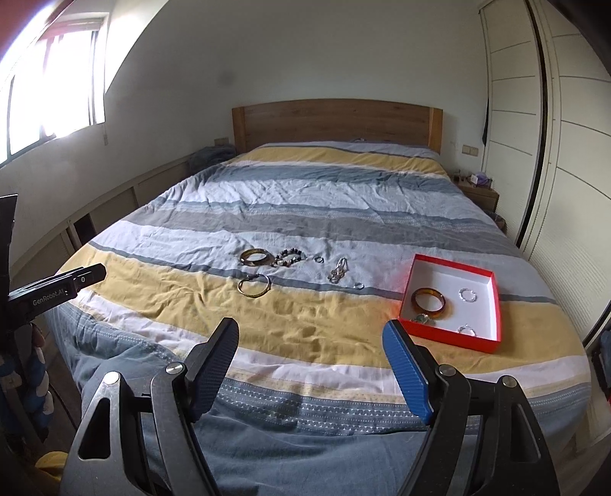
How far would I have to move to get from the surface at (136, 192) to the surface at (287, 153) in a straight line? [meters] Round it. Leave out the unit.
1.2

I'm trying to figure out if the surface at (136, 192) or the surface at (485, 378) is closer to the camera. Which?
surface at (485, 378)

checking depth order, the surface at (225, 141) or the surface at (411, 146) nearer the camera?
surface at (411, 146)

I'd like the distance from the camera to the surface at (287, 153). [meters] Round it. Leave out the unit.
1.6

